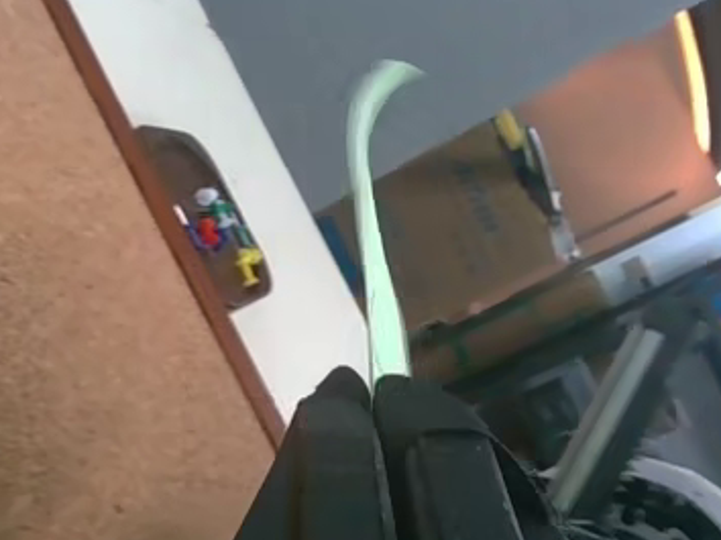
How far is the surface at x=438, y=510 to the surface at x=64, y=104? 25.4 cm
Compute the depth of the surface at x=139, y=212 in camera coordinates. 29.7 cm
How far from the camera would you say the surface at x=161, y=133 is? 35.8 cm
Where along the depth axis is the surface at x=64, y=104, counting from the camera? 28.1 cm
